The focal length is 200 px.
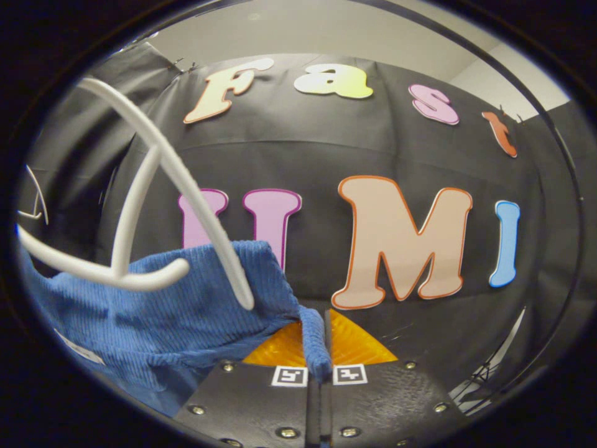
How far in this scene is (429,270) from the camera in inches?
14.58

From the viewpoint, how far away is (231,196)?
1.418 ft

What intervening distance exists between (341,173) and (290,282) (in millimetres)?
282

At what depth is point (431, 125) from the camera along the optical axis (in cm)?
44.1

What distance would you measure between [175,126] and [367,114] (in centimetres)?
59.1

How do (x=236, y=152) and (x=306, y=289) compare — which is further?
(x=236, y=152)

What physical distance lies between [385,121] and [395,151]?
0.119 metres

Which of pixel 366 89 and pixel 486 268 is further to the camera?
pixel 366 89

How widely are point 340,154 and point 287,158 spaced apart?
11.9 cm

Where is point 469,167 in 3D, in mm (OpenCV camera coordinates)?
(494, -197, 399)

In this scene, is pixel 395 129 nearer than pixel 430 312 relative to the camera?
No

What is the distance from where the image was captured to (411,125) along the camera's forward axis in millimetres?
440

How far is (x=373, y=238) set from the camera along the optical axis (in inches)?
14.99

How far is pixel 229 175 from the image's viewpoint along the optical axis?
0.443 meters

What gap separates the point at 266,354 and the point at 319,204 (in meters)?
0.351

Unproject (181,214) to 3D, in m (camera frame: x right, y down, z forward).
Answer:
(-0.298, -0.029, 0.442)

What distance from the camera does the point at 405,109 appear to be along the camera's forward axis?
1.499ft

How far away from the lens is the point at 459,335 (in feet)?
1.097

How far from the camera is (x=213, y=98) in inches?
18.93

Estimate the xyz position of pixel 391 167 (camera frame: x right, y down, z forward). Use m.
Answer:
(0.209, -0.148, 0.403)

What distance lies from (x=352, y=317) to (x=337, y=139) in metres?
0.463
